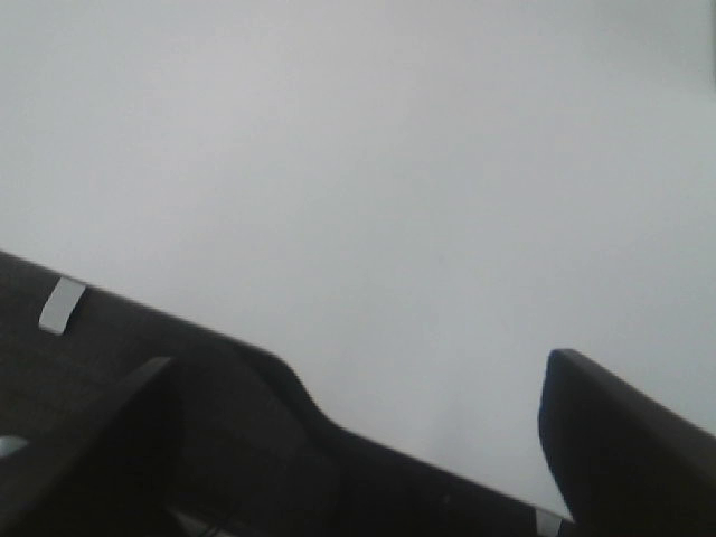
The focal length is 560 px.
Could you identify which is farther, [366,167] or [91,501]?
[366,167]

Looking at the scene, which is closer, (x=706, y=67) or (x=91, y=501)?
(x=91, y=501)

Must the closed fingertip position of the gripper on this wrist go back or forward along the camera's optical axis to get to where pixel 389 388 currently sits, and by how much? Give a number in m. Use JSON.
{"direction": "forward", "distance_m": 0.204}

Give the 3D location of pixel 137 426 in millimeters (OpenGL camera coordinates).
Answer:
(-38, -30, -97)

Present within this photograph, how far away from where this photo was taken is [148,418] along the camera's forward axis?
10.1 cm

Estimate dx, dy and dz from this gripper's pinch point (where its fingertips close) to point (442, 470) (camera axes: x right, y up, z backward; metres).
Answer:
(0.046, -0.089, -0.186)

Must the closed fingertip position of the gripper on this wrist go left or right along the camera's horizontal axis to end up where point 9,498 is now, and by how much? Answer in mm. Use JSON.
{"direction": "left", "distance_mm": 43}

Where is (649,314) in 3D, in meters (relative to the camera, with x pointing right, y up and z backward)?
(0.170, -0.038, -0.331)

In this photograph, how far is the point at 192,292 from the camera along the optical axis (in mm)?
353

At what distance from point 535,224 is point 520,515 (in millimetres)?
168

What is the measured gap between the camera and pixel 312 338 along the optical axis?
33.8cm

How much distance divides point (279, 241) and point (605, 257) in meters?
0.204

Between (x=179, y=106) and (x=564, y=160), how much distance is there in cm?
26.9

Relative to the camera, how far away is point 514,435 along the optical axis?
1.022 feet

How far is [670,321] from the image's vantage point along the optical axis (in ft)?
1.078

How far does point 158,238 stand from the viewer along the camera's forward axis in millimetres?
368

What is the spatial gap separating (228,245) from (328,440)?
0.450 ft

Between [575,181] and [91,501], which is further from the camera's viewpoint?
[575,181]

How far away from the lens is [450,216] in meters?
0.361

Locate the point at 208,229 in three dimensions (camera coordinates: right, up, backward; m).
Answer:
(-0.098, 0.013, -0.368)

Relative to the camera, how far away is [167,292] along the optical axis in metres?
0.354

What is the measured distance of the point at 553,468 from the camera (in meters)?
0.116

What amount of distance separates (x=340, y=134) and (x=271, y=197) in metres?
0.065

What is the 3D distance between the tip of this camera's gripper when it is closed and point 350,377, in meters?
0.213

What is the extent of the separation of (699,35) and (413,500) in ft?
1.197
